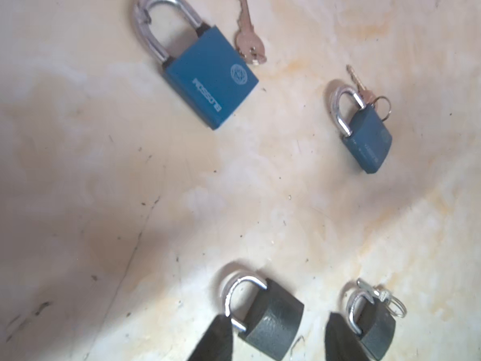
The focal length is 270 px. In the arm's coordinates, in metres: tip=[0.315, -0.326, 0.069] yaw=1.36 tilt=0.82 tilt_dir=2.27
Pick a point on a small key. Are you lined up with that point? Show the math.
Small key: pixel (249, 43)
Spot straight below the gripper: (213, 295)
Offset right in the picture ~ 0.015 m
Offset up in the picture ~ 0.132 m
Picture right, in the arm's axes = (cos(yaw), sin(yaw)) = (cos(1.36), sin(1.36)) = (0.209, 0.978)
Picture up, in the arm's axes = (-sin(yaw), cos(yaw)) = (-0.978, 0.209)
Move = offset right * picture right + offset up * picture up = 0.015 * (0.209, 0.978) + 0.132 * (-0.978, 0.209) = (-0.126, 0.042) m
Goal = tip + move = (0.315, -0.326) + (-0.126, 0.042) = (0.189, -0.284) m
Distance to move = sqrt((-0.126)**2 + 0.042**2) = 0.133 m
Lined up (within 0.02 m)? 0.133 >= 0.02, so no
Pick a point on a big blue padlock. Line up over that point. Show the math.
Big blue padlock: pixel (211, 77)
Spot straight below the gripper: (213, 295)
Offset right in the picture ~ -0.011 m
Offset up in the picture ~ 0.101 m
Picture right, in the arm's axes = (cos(yaw), sin(yaw)) = (cos(1.36), sin(1.36)) = (0.209, 0.978)
Picture up, in the arm's axes = (-sin(yaw), cos(yaw)) = (-0.978, 0.209)
Move = offset right * picture right + offset up * picture up = -0.011 * (0.209, 0.978) + 0.101 * (-0.978, 0.209) = (-0.101, 0.010) m
Goal = tip + move = (0.315, -0.326) + (-0.101, 0.010) = (0.214, -0.316) m
Distance to move = sqrt((-0.101)**2 + 0.010**2) = 0.101 m
Lined up already (within 0.02 m)? 0.101 >= 0.02, so no
